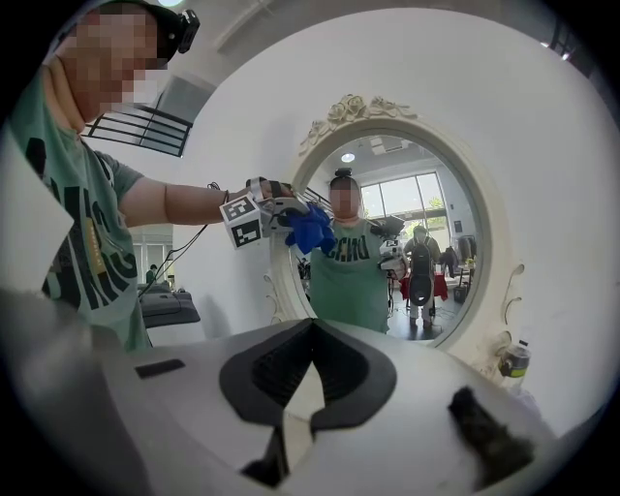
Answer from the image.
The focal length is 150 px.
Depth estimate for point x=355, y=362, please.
6 cm
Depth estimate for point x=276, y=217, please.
31 cm
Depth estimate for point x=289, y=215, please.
32 cm
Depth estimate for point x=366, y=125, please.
28 cm
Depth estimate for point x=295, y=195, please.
32 cm
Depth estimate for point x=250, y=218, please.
24 cm
